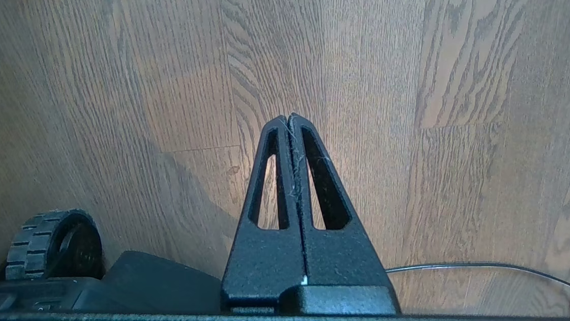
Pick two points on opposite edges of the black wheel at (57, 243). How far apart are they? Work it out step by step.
Physical span ≈ 12.2 cm
Endpoints: (11, 245), (100, 243)
Span in the image = sqrt((100 - 11)^2 + (245 - 243)^2) = 89 px
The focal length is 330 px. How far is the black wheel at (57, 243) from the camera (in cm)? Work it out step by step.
Depth = focal length * physical span / span in the image = 330 * 12.2 / 89 = 45.2 cm
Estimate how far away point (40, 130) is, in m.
0.47
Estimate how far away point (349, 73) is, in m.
0.43
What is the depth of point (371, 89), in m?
0.44
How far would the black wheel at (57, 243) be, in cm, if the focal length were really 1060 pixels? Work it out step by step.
Depth = focal length * physical span / span in the image = 1060 * 12.2 / 89 = 145.3 cm
